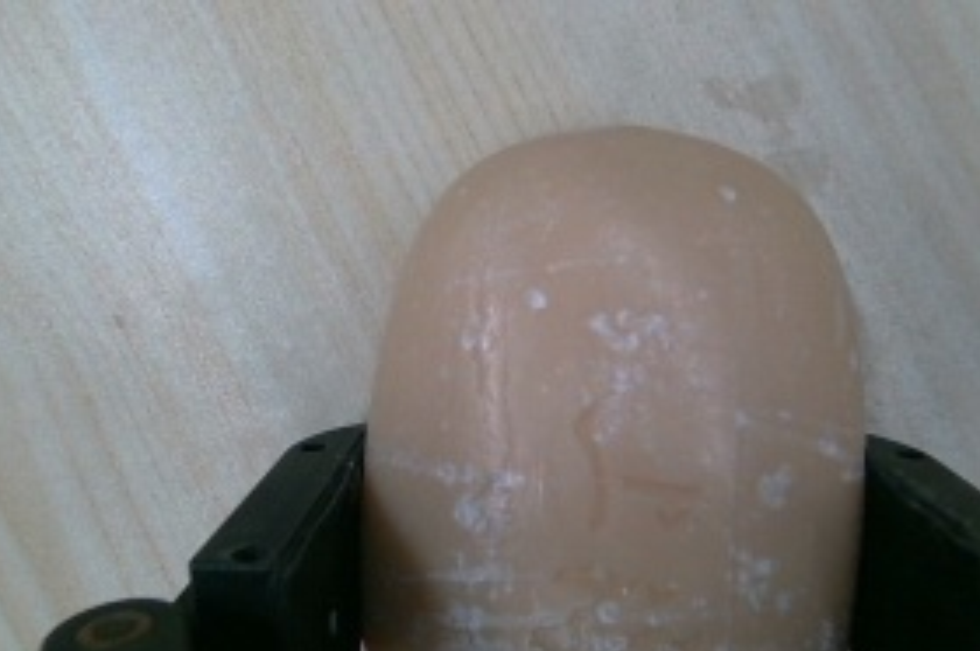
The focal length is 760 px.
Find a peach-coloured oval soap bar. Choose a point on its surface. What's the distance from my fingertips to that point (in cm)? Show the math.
Where the fingertips would meet: at (584, 463), depth ≈ 11.2 cm
Peach-coloured oval soap bar: at (614, 446), depth ≈ 7.2 cm
Forward = object depth − fingertip depth = 7.2 − 11.2 = -4.0 cm
Right of the fingertips ≈ 0.0 cm
Down from the fingertips ≈ -0.4 cm
Total distance = √(forward² + right² + down²) = √((-4.0)² + 0.0² + (-0.4)²) = 4.0 cm
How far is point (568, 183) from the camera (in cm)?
7.6
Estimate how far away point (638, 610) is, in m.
0.071
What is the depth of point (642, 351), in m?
0.072
